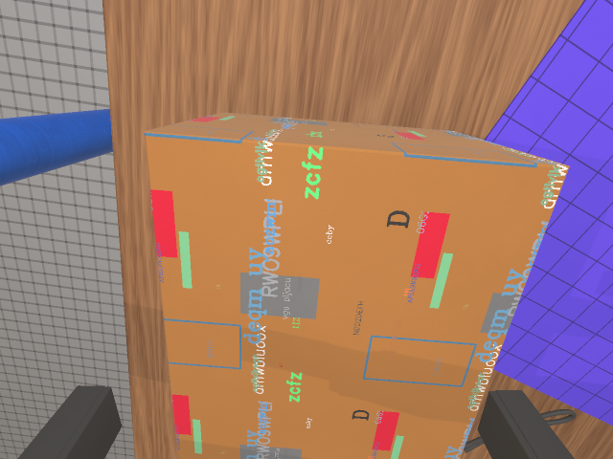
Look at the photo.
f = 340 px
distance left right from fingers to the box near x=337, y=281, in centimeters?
1.3 cm to the right

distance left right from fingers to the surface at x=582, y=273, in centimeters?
19.0 cm to the right

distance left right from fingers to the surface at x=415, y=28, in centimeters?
6.0 cm to the right

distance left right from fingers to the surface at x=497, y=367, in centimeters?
15.0 cm to the right

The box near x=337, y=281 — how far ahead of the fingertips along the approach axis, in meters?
0.036 m

